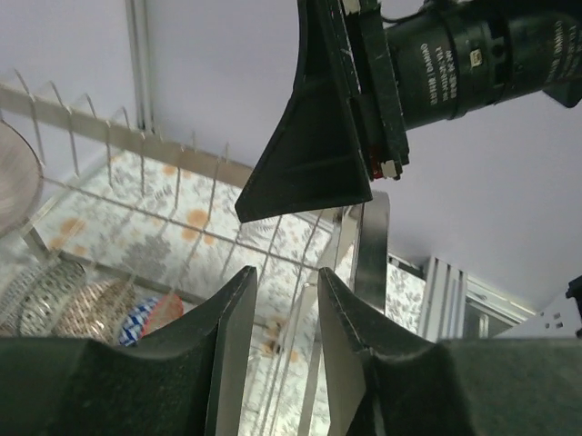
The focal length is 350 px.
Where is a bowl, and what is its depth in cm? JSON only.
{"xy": [94, 315], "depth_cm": 43.2}
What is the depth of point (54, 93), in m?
0.579
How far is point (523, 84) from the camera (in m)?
0.175
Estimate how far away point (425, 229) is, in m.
0.755
